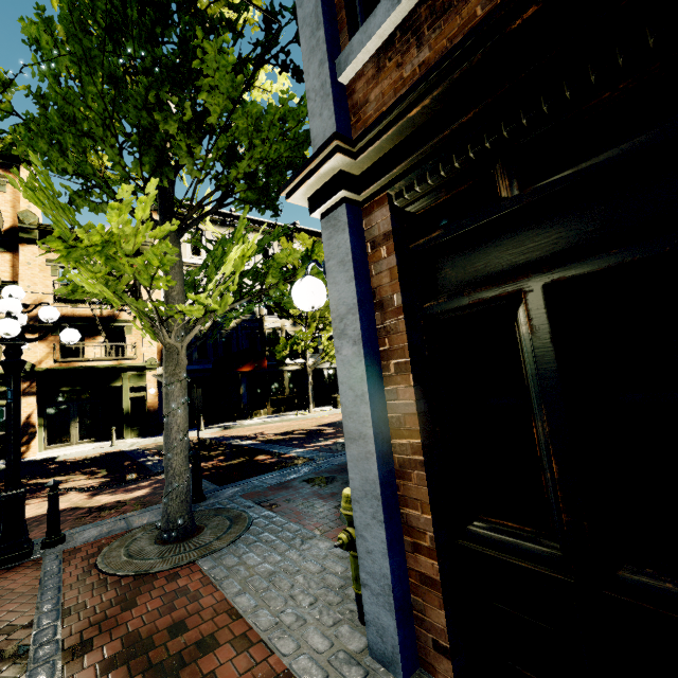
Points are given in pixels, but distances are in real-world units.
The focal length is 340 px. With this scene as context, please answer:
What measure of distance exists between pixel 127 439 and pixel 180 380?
16.2 meters

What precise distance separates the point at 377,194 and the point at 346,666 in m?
3.14

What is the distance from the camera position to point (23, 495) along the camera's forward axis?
4.50 meters

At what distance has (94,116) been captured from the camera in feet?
13.5

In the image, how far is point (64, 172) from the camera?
4965 millimetres

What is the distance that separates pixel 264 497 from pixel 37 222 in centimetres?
1888

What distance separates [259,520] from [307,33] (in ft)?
18.1

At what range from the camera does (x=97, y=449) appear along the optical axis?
15039mm

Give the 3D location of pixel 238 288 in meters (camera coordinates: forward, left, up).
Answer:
(6.02, 1.78, 0.89)

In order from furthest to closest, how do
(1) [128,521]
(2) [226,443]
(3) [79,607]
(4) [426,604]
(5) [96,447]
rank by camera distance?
(5) [96,447] → (2) [226,443] → (1) [128,521] → (3) [79,607] → (4) [426,604]

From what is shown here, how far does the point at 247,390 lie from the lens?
22625 mm

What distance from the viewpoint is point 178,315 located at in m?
3.65

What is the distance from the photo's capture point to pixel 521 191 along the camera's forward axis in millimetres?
1751

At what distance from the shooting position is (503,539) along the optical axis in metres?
1.89

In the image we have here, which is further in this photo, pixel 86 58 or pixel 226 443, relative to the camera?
pixel 226 443

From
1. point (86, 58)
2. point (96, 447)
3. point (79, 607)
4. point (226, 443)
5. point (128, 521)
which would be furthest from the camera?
point (96, 447)

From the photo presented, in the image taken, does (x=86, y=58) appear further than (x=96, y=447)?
No

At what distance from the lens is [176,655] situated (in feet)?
8.20

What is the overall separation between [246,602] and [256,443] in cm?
1006

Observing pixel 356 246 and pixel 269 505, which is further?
pixel 269 505

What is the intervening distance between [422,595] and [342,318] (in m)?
1.84

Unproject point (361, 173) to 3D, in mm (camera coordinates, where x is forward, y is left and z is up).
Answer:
(2406, -162, 1177)

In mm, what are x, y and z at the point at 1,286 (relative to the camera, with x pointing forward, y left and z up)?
(15359, 15287, 2376)
